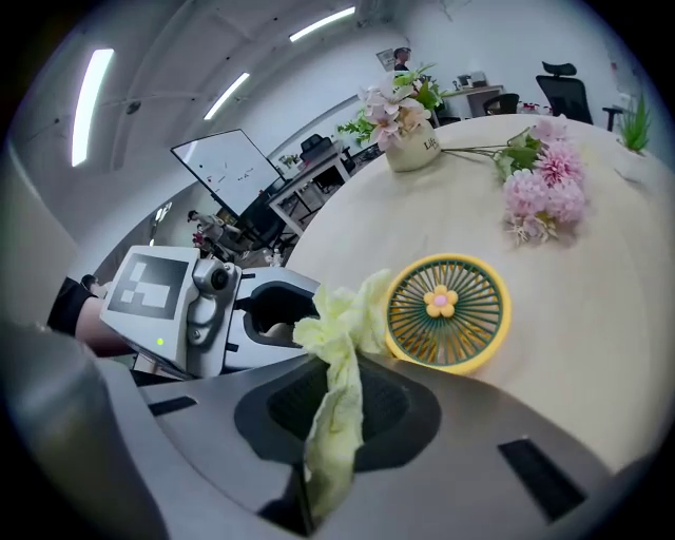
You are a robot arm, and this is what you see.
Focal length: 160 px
sensor-to-pale yellow cloth at 341,327 distance (cm) ... 10.2
point 427,147 depth value (cm) ... 24.4
farther object (point 342,324 | point 458,233) ... point 458,233
sensor-to-point 313,290 distance (cm) ... 15.6
